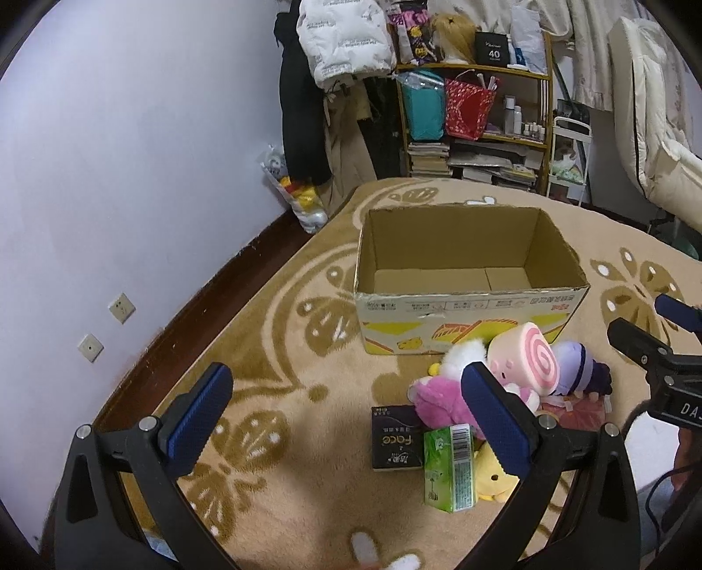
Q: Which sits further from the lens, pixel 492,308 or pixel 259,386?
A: pixel 259,386
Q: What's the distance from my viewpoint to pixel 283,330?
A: 37.2 centimeters
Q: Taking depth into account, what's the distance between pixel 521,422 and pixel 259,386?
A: 31.4 centimeters
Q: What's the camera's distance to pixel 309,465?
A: 22.2 centimeters
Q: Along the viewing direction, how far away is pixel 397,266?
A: 39.2 centimeters
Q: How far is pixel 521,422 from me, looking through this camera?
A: 6.0 centimeters
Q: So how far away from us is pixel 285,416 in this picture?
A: 26.6 centimeters
